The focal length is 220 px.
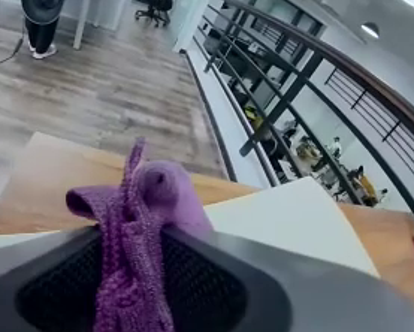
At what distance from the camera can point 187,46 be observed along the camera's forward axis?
117.57 inches

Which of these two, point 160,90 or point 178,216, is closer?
point 178,216

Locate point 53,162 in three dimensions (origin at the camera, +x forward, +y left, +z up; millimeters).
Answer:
(193, 152, -2)

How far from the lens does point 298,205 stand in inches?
9.77

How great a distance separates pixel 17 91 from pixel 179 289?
5.367 feet

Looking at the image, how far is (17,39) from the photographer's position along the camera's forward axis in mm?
1340

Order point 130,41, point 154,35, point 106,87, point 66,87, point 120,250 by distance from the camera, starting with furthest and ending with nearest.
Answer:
point 154,35, point 130,41, point 106,87, point 66,87, point 120,250

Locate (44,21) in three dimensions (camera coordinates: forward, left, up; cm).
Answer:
(116.7, 119.0, 108.2)

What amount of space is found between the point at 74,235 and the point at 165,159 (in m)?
1.358

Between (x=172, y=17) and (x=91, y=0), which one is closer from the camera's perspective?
(x=91, y=0)

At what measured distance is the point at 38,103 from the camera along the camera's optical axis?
1.118 m

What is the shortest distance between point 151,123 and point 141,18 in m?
2.984

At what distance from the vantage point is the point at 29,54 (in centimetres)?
132.0

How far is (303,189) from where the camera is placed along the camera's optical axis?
0.274 metres

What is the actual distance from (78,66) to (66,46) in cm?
37.6

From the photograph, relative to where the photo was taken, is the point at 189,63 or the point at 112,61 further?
the point at 189,63

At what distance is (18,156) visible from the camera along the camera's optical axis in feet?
2.867

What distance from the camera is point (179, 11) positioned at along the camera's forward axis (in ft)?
10.098

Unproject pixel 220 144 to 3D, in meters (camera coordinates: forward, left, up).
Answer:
(1.805, -0.108, 0.167)

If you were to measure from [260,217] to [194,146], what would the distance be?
1.485 meters

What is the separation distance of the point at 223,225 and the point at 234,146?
5.255 ft

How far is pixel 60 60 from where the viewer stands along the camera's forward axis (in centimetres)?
148.7

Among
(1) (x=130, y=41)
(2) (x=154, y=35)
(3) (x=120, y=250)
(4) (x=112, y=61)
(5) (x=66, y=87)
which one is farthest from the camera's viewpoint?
(2) (x=154, y=35)
